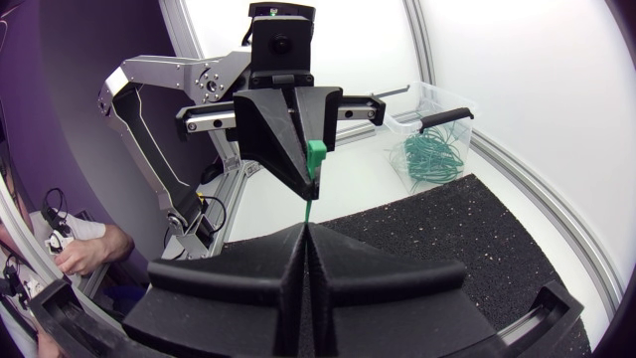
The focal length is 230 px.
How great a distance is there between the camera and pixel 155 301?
3.0 cm

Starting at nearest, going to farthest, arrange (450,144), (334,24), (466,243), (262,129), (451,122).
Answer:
1. (262,129)
2. (466,243)
3. (451,122)
4. (450,144)
5. (334,24)

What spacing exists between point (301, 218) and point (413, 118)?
0.517 meters

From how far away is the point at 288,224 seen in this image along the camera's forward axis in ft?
1.622

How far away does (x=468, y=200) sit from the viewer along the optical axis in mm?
356

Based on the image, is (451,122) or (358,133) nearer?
(451,122)

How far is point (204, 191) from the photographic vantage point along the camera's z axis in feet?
2.500

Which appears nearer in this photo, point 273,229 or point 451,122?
point 451,122

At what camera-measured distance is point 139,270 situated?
1.222 meters

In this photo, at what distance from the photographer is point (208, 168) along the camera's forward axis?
0.875m

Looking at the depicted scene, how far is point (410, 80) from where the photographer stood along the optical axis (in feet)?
2.236

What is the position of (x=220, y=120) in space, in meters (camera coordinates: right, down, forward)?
(-0.064, -0.034, 0.151)

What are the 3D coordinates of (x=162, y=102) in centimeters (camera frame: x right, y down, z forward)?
(-136.6, -60.7, 173.1)

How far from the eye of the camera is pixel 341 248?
64 millimetres

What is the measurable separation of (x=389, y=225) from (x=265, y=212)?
0.307 metres

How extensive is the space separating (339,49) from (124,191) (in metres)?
1.552

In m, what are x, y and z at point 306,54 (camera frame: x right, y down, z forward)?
(-0.002, -0.088, 0.159)

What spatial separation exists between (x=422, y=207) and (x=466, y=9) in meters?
0.490

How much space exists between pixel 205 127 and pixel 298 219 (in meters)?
0.382

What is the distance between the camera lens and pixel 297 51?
156 millimetres

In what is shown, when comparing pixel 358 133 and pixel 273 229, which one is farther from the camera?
pixel 358 133

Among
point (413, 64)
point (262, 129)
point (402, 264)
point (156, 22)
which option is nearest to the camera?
point (402, 264)

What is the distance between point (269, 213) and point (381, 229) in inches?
11.06
